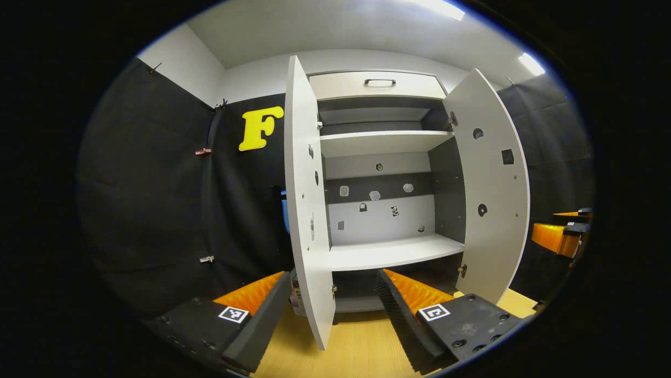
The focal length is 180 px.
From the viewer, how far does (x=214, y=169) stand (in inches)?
32.06

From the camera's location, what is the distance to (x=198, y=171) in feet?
2.51

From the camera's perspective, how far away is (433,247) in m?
0.54

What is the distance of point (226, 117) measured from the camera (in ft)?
2.83

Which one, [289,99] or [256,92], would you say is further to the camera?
[256,92]

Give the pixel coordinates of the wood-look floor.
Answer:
(360,353)

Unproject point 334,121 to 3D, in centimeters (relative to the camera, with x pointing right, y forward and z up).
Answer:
(-0.2, 71.6, 34.1)

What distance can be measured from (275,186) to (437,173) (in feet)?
2.46

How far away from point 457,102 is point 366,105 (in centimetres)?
33.3

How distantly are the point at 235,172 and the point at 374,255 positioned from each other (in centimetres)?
80.2

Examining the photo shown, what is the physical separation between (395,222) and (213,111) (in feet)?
4.42

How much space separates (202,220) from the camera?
0.74m

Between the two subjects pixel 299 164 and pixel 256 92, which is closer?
pixel 299 164

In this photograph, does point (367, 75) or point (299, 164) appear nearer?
point (299, 164)

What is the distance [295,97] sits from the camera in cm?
27.8

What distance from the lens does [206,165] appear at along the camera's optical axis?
78.9 centimetres

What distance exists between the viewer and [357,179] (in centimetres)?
77.6

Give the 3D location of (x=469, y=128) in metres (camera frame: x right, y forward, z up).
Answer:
(0.399, 0.371, 0.207)
